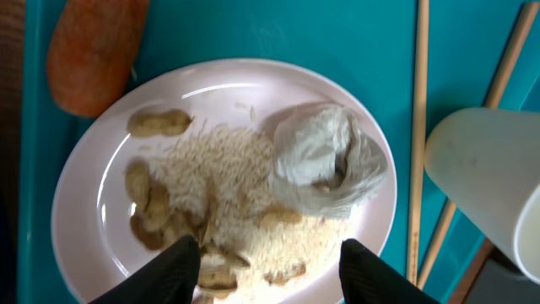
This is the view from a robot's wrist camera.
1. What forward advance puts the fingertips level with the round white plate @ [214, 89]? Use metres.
The round white plate @ [214, 89]: 0.058 metres.
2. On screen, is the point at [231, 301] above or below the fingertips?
In the photo, the point at [231, 301] is below the fingertips.
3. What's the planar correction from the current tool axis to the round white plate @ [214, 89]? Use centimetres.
Go 2.6 centimetres to the left and 4.2 centimetres up.
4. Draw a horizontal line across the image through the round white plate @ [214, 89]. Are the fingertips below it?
Yes.
